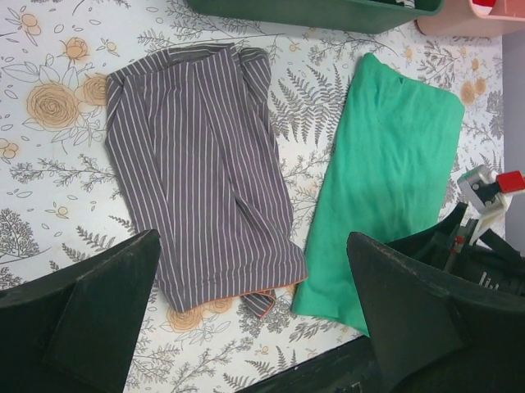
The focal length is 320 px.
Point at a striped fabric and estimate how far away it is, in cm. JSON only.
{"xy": [192, 143], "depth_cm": 32.3}
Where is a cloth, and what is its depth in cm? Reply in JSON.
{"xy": [383, 188], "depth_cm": 44.3}
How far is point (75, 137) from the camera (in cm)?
28.9
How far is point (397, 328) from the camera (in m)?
0.099
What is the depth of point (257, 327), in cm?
38.5
